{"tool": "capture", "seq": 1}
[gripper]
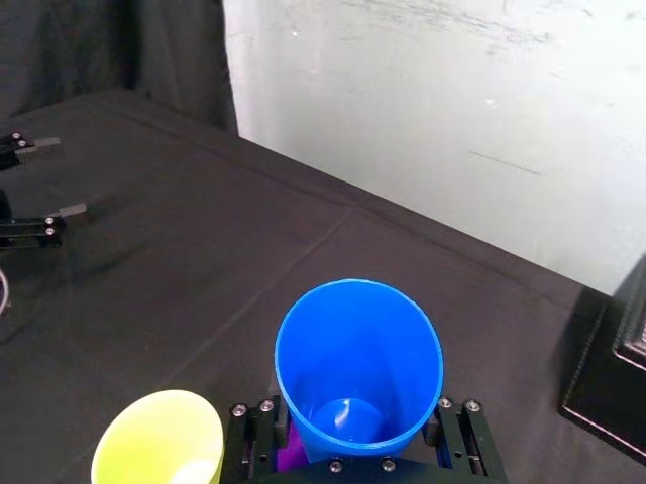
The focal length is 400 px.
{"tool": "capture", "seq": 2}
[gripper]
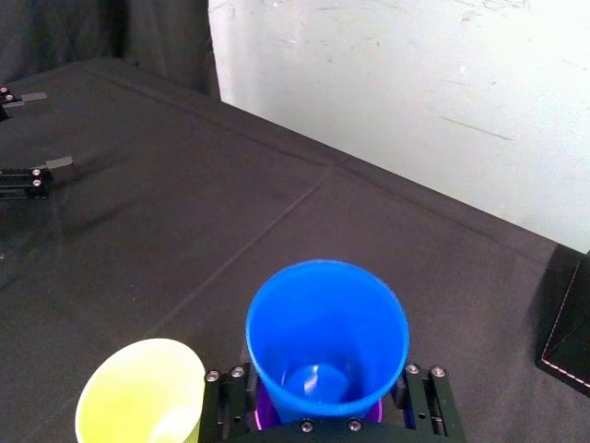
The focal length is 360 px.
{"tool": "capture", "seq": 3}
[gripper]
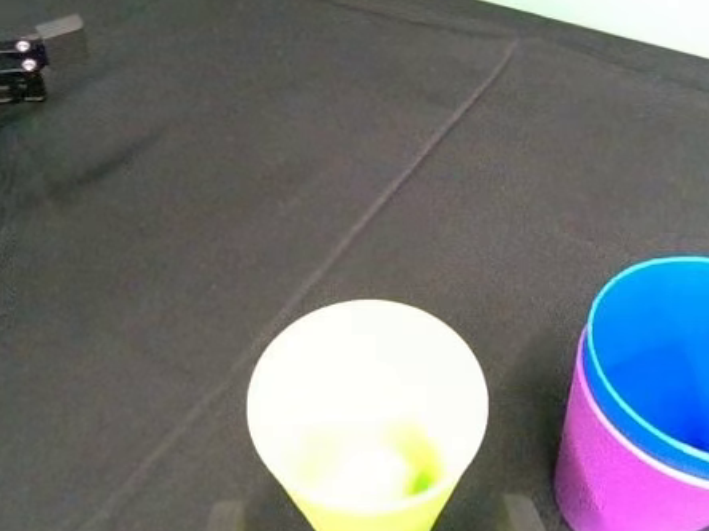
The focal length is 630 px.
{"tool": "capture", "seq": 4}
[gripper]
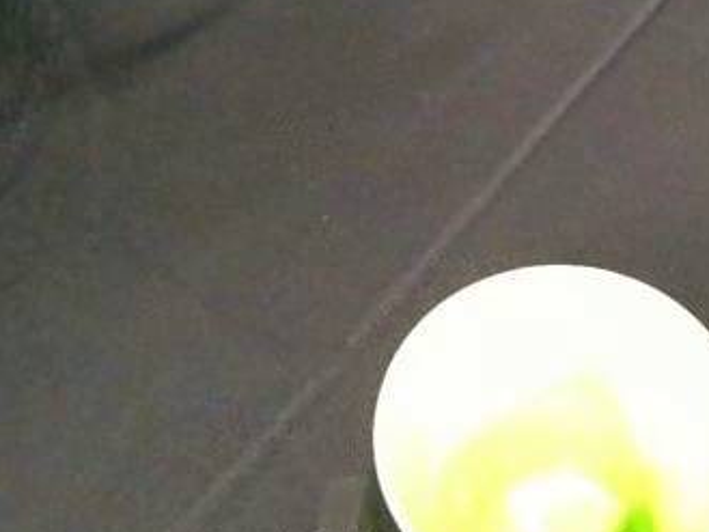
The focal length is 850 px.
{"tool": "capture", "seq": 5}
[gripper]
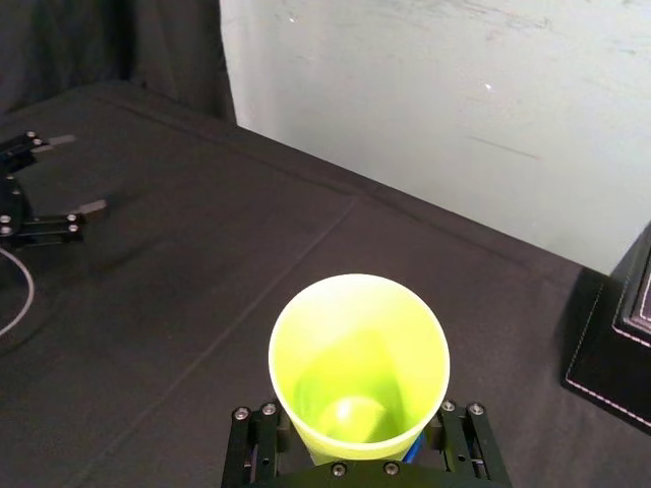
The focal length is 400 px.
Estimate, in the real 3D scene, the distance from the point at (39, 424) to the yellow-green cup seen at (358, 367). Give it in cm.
27.9cm
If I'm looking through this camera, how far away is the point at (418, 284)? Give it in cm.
40.0cm
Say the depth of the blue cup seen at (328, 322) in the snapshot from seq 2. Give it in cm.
17.8cm
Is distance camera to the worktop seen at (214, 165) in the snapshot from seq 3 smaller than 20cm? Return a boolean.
false
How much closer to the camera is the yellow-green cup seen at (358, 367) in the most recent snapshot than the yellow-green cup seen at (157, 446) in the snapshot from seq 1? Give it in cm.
5.9cm
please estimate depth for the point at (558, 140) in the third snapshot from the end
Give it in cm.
36.2cm
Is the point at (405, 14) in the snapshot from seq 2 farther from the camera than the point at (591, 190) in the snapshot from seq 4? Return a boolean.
true
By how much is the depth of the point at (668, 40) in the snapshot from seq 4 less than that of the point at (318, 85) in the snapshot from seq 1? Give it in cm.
50.3cm
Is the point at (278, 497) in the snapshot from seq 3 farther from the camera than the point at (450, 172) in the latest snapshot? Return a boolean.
false
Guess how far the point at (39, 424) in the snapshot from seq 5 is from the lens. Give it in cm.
30.5cm
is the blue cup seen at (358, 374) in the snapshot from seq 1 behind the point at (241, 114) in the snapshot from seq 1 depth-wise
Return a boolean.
false
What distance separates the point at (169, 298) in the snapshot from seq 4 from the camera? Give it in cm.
27.9cm
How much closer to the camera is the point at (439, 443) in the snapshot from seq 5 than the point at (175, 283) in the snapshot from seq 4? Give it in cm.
12.9cm
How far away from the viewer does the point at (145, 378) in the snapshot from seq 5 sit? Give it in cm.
33.0cm
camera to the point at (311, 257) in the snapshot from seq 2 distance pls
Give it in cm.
35.6cm
